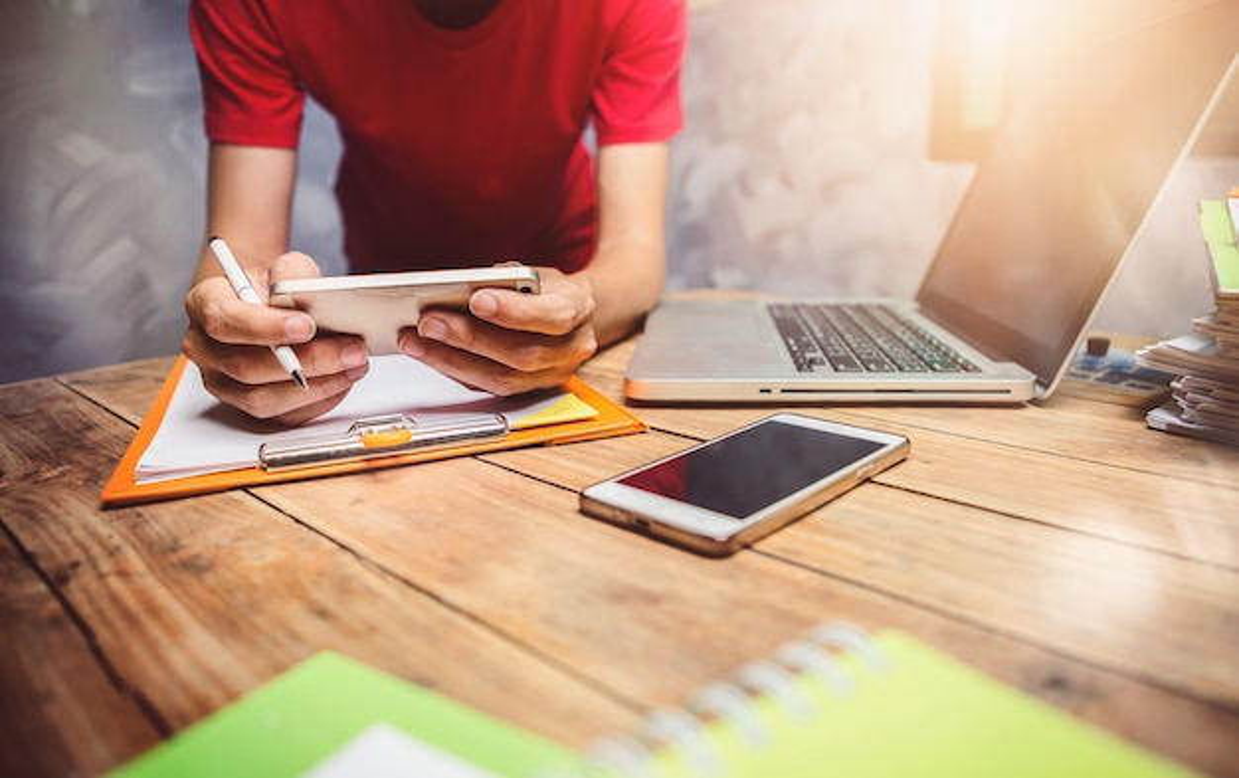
[request] Looking at this photo, what's the depth of the white smartphone at (743,482)?
(A) 45 cm (B) 25 cm
[reply] (A)
[request] What is the distance between the laptop keyboard at (861,339) and the metal clip on clipboard at (381,440), measured point to point?
(A) 30 cm (B) 53 cm (C) 159 cm (D) 91 cm
[reply] (A)
[request] Which sits closer to the camera, the laptop keyboard at (861,339) or the metal clip on clipboard at (381,440), in this frame?
(A) the laptop keyboard (B) the metal clip on clipboard
[reply] (B)
